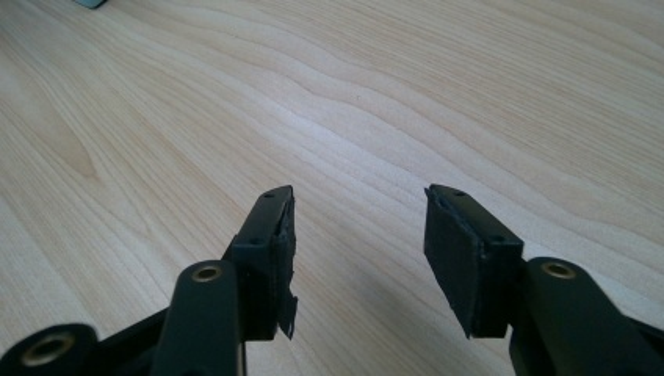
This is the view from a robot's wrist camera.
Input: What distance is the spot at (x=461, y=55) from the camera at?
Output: 7.2 inches.
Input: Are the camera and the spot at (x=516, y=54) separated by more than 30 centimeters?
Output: No.
